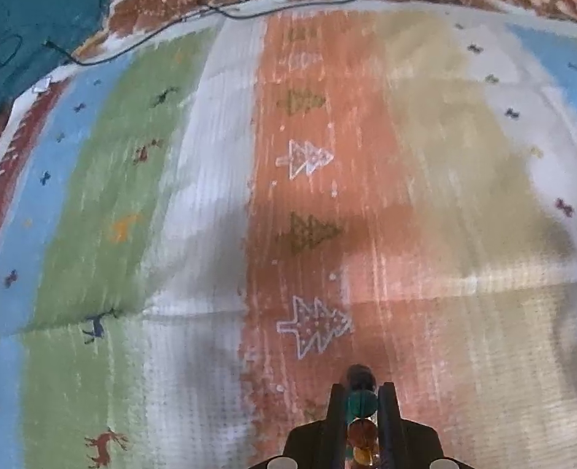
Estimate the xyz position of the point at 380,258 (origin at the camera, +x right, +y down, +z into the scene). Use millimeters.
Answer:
(57, 15, 228)

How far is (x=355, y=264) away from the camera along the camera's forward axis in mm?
229

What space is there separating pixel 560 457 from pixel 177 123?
15.38 inches

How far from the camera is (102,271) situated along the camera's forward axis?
25.5 centimetres

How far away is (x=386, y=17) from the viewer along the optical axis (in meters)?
0.410

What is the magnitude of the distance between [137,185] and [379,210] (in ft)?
0.645

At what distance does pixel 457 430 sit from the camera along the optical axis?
0.166 m

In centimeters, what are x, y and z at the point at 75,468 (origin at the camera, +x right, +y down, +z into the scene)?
(-14.6, 13.6, 17.9)

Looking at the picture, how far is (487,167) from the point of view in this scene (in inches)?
10.18

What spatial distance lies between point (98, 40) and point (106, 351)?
555 mm

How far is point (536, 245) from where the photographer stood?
8.42 inches

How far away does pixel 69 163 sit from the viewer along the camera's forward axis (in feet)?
1.120

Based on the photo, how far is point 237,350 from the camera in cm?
20.7

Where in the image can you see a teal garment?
[11,42]

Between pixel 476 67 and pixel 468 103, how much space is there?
74 mm

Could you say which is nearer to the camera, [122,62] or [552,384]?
[552,384]

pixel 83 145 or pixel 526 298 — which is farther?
pixel 83 145

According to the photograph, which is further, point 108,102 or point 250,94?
point 108,102
